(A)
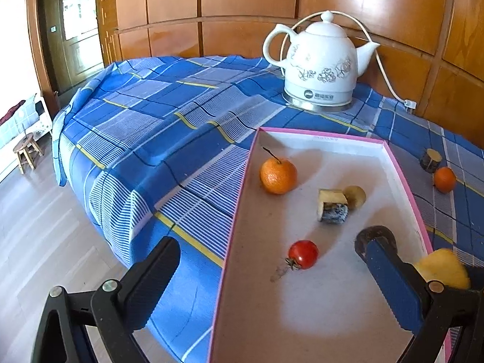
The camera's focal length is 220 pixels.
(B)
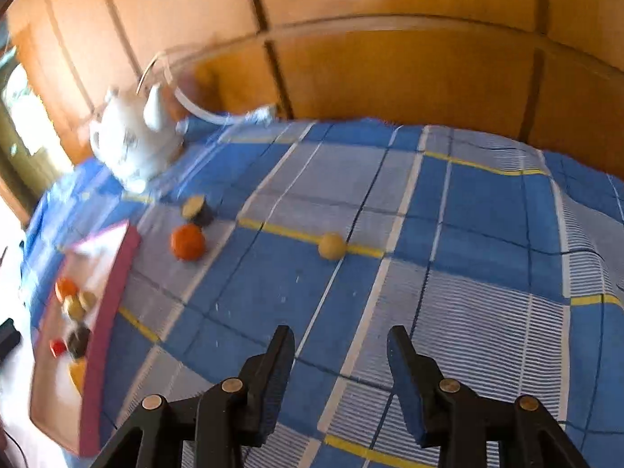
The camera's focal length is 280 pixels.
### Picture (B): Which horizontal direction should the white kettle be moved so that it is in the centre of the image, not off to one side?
right

